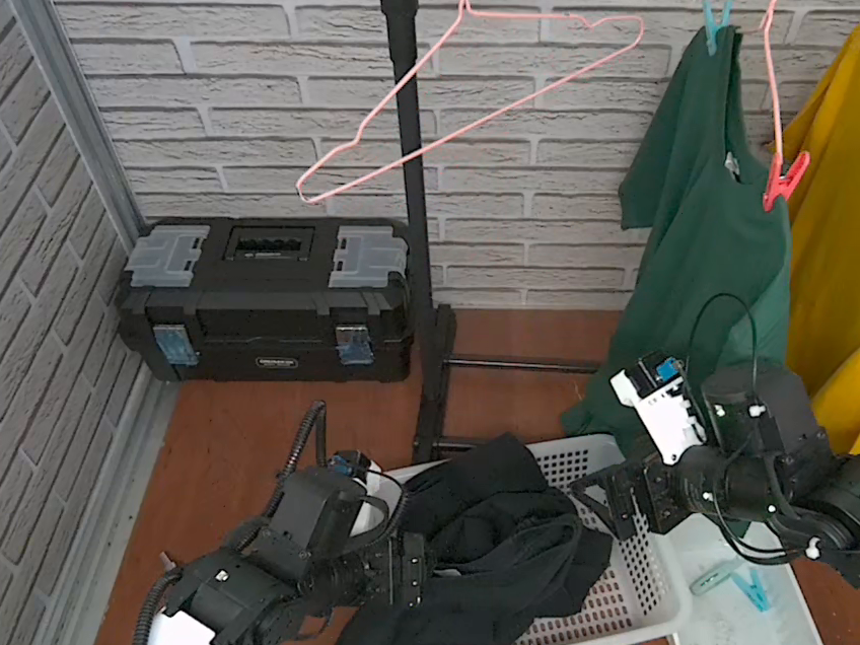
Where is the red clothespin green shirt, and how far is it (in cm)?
(783, 183), 57.2 cm
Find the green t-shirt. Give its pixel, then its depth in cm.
(703, 234), 72.9 cm
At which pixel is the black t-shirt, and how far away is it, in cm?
(488, 527), 88.5 cm
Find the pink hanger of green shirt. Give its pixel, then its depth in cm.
(769, 58), 61.3 cm
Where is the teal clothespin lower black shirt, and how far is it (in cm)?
(749, 581), 93.3 cm
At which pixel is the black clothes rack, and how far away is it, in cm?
(438, 362), 111.5 cm
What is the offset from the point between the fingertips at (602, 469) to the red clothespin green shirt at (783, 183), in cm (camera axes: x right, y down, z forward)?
11.6, -24.0, -15.0
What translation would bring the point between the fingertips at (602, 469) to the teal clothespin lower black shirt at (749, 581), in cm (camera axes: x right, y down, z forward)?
22.1, 16.7, 21.1
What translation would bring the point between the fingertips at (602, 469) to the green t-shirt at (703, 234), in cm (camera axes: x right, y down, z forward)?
10.1, -23.2, 0.7
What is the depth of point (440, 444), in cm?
102.4
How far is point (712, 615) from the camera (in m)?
0.90
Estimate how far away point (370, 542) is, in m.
0.65
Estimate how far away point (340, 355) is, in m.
1.05
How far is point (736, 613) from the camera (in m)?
0.91
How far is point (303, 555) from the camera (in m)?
0.58
